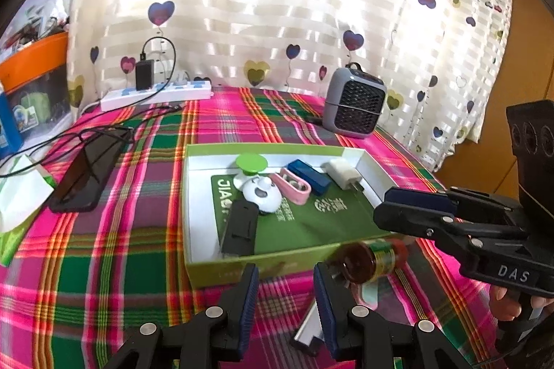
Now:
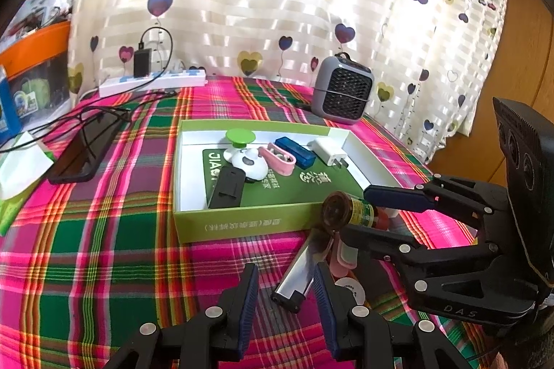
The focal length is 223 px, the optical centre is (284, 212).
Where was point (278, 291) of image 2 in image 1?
[297, 338]
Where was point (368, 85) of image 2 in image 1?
[380, 97]
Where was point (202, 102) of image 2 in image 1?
[208, 118]
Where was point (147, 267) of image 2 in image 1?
[160, 313]
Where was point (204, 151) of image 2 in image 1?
[213, 177]
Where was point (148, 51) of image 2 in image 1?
[150, 62]
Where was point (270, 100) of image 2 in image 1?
[279, 113]
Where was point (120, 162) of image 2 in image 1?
[124, 190]
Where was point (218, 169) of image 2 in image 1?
[228, 200]
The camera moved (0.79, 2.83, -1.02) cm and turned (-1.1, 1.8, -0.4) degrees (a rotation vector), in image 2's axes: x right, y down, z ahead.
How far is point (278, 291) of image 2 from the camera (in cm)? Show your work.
In image 1: (297, 338)
Lens distortion: too large to triangulate
Estimated depth ≈ 14.4 cm
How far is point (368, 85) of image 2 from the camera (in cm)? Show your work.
In image 1: (380, 97)
Lens distortion: too large to triangulate
Estimated depth ≈ 36.1 cm
